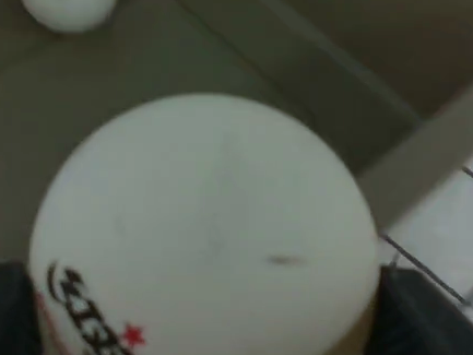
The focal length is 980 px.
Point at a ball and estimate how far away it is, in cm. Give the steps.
Pixel: (204, 255)
Edges: (30, 246), (373, 295)
Apparent size = sqrt((373 - 30)^2 + (295 - 246)^2) = 346 px
Real size ≈ 3.8 cm
Depth = focal length * real size / apparent size = 980 * 3.8 / 346 = 10.8 cm
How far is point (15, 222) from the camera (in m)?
0.340
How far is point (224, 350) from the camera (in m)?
0.100
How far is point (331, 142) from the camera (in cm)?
37.7
